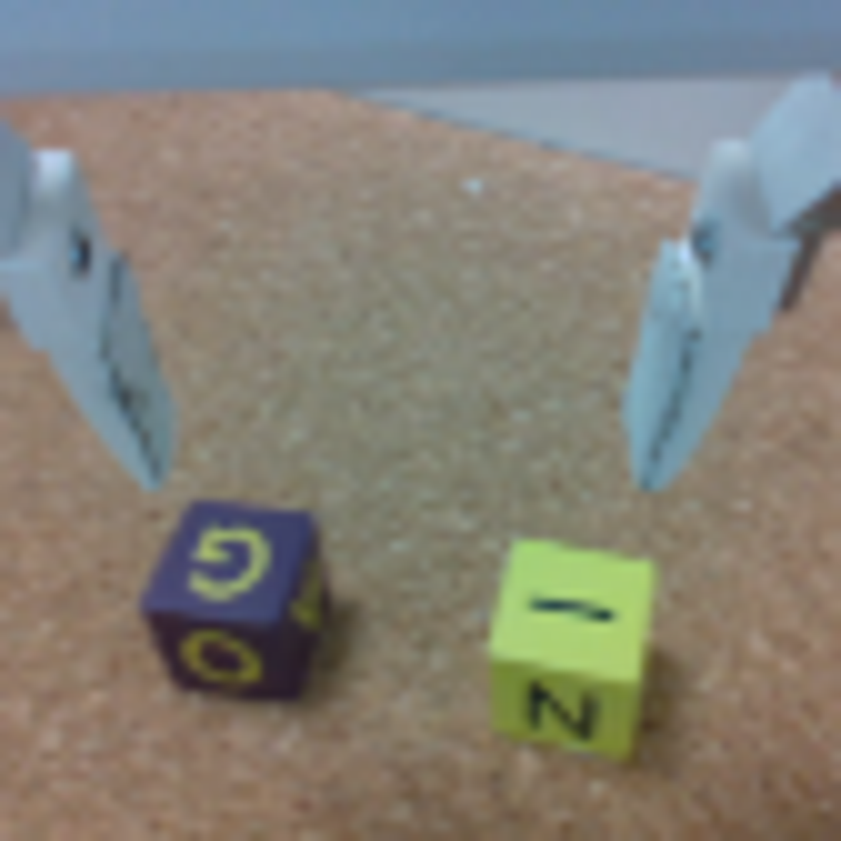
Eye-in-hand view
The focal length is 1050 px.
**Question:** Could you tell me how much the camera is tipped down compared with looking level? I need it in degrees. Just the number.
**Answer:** 47

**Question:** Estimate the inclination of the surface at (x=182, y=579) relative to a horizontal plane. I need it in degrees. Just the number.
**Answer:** 3

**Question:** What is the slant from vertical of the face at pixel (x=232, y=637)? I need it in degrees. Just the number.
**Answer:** 4

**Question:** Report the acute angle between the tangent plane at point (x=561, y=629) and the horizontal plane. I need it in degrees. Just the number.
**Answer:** 1

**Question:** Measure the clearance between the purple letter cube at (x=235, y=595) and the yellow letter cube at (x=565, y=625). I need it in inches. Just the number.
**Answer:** 1.8

